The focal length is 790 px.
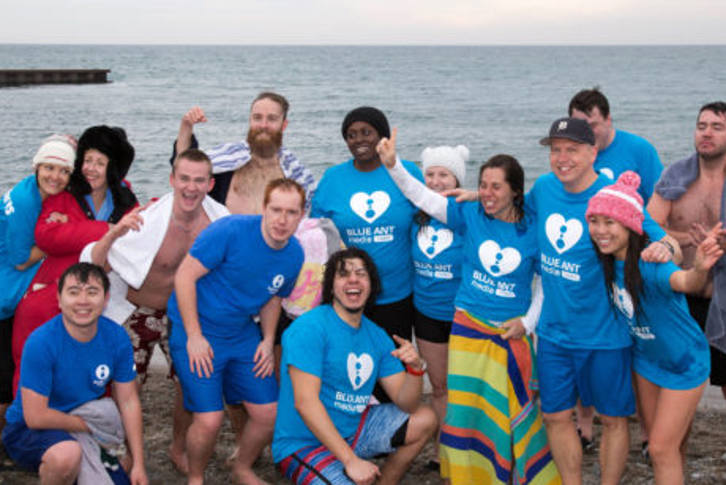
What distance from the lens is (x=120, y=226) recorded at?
4.53m

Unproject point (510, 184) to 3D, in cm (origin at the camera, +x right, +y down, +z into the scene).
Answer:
(83, -33, 441)

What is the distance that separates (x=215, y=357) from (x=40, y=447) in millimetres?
1069

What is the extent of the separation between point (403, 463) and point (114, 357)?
1.78 metres

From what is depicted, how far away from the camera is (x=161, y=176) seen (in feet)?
74.8

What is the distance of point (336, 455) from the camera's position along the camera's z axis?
13.9 feet

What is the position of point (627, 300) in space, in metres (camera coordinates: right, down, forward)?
(1.36, 0.30, 4.00)

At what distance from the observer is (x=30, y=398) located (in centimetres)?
424

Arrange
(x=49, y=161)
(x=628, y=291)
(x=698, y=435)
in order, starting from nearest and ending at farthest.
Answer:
(x=628, y=291) < (x=49, y=161) < (x=698, y=435)

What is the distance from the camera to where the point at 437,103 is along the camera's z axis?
4866 cm

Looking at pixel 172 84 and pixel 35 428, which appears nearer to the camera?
pixel 35 428

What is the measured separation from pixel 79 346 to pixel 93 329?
0.40 ft

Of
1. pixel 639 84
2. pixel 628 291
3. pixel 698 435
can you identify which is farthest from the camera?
pixel 639 84

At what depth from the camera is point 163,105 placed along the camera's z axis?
49702 millimetres

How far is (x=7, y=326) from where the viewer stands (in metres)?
4.94

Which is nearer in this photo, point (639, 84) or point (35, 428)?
point (35, 428)

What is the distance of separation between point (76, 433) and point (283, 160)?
2.33 m

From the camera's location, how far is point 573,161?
4.18 m

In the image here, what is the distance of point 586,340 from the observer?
13.8ft

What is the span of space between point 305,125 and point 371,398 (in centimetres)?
3216

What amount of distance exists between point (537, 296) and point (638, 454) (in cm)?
195

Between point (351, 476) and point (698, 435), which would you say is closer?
point (351, 476)

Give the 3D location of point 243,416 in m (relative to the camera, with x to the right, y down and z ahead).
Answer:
(-0.83, 1.21, 5.50)
